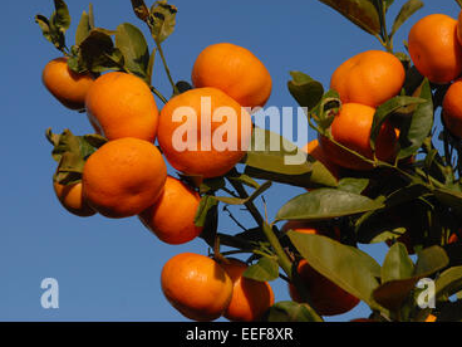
Tell me how far into the scene the spot at (193, 167) sits, measured from the camera. In m, please.
About 0.614 m.
For this image, is the green leaf seen at (325, 205) less than 0.85 m away from the camera? Write 1 for yes and 0 for no.
1
Depth reading at the orange seen at (204, 132) in m?
About 0.605 m.
Check whether the distance from the camera to the spot at (376, 79) exceeds 0.3 m. Write 1 for yes and 0 for no.
1
